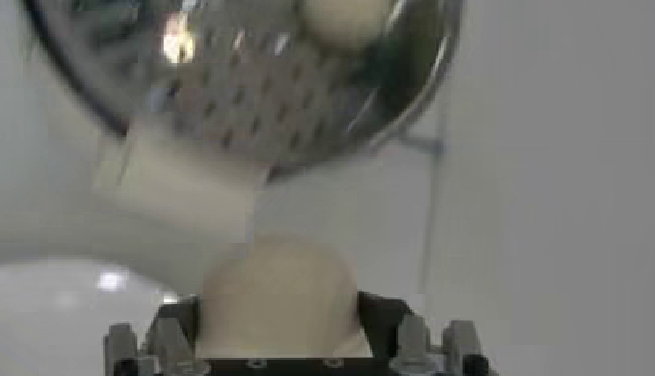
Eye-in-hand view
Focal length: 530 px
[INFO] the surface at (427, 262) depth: 64.3 cm
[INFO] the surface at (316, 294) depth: 22.0 cm
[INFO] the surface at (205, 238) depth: 49.9 cm
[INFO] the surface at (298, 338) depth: 21.1 cm
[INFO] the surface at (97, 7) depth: 31.6 cm
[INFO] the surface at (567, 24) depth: 59.2 cm
